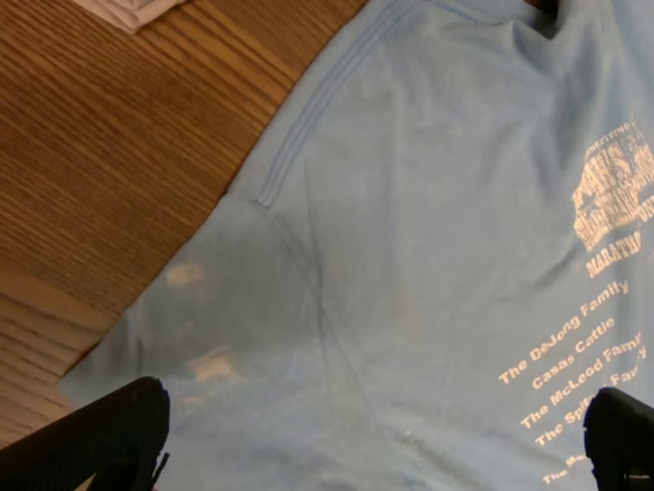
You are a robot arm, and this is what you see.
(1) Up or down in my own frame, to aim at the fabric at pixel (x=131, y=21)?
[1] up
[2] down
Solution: 1
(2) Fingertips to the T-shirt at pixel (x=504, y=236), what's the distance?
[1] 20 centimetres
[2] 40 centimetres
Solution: 1
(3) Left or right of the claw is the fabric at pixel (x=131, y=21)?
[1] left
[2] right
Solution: 1
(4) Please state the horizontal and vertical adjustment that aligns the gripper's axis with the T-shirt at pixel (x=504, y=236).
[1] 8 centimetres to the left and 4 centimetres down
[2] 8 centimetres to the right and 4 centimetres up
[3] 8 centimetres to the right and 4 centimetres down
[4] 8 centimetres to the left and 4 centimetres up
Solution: 3
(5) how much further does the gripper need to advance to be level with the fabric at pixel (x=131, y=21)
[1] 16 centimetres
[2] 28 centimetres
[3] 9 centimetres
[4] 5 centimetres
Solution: 1
